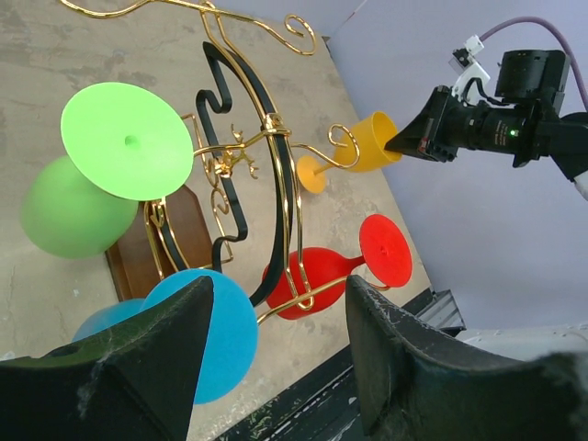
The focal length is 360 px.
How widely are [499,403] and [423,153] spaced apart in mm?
521

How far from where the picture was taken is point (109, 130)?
8.05 inches

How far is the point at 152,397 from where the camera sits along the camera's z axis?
0.08 meters

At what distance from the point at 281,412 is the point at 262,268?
211 millimetres

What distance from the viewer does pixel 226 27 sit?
71.1cm

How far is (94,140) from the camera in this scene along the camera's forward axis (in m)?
0.20

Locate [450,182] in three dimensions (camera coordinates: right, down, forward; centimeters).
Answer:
(35.0, -9.5, 81.9)

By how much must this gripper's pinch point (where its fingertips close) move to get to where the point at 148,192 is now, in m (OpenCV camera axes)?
(-0.080, -0.043, 0.061)

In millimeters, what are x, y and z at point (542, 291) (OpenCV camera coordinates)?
(505, 141, 732)

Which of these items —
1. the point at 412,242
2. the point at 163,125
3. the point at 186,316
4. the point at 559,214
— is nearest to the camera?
the point at 186,316

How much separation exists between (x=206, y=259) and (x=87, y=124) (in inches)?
12.80

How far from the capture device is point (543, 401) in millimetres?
36

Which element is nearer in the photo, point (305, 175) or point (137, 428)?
point (137, 428)

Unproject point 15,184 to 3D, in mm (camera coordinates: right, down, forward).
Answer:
(-321, -45, 399)

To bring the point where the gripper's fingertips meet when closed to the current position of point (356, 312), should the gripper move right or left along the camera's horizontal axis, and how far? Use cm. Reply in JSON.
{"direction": "right", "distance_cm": 2.7}

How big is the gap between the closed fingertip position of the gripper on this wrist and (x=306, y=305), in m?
0.14

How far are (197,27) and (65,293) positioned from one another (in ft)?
1.72

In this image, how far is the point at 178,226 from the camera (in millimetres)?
493

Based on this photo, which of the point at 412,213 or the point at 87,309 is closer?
the point at 87,309

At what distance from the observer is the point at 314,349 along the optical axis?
1.902 feet

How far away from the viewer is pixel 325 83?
866 millimetres

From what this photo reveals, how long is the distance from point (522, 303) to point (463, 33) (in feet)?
1.93

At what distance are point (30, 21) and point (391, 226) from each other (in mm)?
540

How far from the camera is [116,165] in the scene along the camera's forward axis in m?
0.20

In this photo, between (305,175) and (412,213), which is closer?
(305,175)

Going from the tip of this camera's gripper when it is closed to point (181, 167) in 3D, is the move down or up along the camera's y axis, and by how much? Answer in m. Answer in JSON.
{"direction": "up", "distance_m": 0.061}

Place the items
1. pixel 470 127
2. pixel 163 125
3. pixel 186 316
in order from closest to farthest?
1. pixel 186 316
2. pixel 163 125
3. pixel 470 127
